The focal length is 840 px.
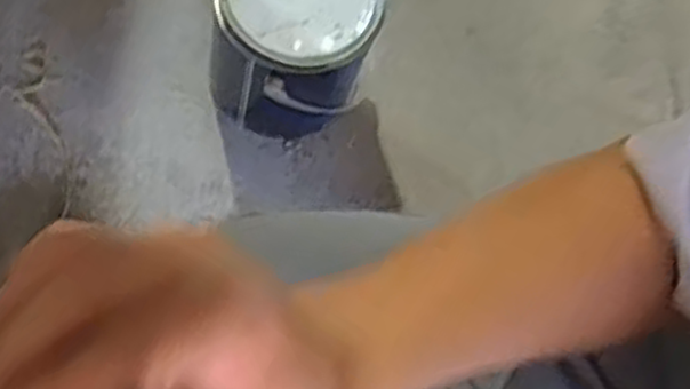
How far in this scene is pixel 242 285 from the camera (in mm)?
257

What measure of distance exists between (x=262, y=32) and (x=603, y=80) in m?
0.388

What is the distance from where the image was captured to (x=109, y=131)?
0.817 meters

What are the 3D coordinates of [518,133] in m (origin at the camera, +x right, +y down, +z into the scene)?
(0.161, -0.062, 0.878)

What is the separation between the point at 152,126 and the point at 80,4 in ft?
0.534

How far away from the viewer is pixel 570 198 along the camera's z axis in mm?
414

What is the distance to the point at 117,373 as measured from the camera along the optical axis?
220 millimetres

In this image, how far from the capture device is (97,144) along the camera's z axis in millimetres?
810

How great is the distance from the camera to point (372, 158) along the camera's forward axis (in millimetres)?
870

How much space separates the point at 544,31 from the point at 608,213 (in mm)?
553

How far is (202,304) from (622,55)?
2.600ft

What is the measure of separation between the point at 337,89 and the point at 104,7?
27.1 centimetres

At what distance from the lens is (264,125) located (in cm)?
85.3

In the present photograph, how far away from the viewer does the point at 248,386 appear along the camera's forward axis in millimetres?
258

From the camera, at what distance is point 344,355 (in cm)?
30.8

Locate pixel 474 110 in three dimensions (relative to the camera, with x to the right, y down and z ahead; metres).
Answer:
(0.122, -0.085, 0.878)

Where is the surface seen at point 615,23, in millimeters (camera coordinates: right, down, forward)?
(273, -182, 956)
